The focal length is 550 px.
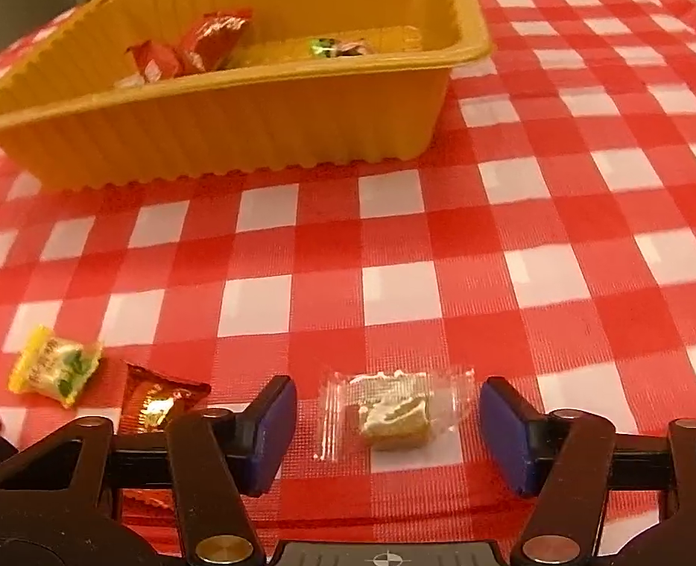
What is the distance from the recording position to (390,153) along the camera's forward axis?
0.249 metres

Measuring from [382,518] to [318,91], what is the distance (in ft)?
0.517

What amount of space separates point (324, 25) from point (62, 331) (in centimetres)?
26.8

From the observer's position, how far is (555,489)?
7.0 centimetres

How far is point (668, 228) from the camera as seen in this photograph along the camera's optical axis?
0.659 ft

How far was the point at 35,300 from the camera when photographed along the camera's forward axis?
0.234 m

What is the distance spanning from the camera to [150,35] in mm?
378

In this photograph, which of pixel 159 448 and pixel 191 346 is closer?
pixel 159 448

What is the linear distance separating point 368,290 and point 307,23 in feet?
0.797

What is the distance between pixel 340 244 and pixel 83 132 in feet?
0.449

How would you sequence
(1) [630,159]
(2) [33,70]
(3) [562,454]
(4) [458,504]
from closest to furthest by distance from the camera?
(3) [562,454]
(4) [458,504]
(1) [630,159]
(2) [33,70]

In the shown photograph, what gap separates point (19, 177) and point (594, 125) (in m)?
0.340

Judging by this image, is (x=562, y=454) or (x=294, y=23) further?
(x=294, y=23)

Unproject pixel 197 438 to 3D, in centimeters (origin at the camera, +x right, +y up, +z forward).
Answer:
(-2.5, -2.6, 8.8)

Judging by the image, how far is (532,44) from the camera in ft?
1.034

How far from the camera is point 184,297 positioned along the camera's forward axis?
8.65 inches

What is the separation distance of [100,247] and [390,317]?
14.7 cm

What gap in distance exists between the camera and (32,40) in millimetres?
530

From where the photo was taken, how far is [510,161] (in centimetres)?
24.3

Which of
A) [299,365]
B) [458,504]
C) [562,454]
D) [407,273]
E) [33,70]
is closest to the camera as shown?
[562,454]

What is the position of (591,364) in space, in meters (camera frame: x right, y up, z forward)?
(0.079, -0.027, 0.170)

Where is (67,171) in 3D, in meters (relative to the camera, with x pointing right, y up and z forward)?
(-0.152, 0.057, 0.269)

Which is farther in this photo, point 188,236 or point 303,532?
point 188,236
